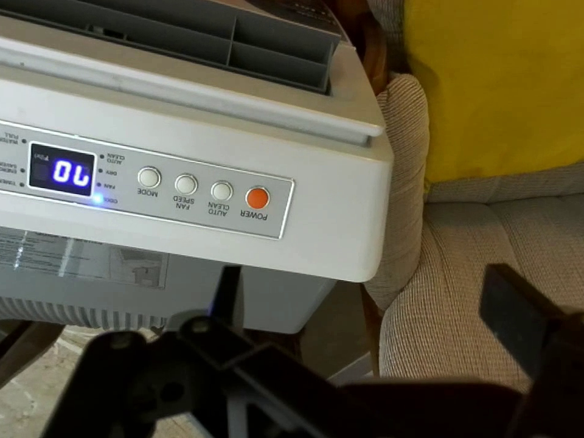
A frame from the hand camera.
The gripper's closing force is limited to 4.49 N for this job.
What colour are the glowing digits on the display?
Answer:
Blue
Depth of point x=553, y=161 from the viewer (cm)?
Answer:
Around 73.2 centimeters
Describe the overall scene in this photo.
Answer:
A white appliance with a control panel and a lit digital display stands next to a beige upholstered seat with a yellow cushion or cover on it. The panel appears upside down from this view. Dark parts of a gripper reach in along the bottom of the photo.
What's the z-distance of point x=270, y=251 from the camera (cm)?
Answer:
Around 35.0 centimeters
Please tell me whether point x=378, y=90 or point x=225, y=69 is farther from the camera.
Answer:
Point x=378, y=90
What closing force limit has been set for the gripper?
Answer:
The gripper's closing force limit is 4.49 N.
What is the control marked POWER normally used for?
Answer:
Turning the appliance on or off
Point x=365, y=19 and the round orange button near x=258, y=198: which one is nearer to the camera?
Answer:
The round orange button near x=258, y=198
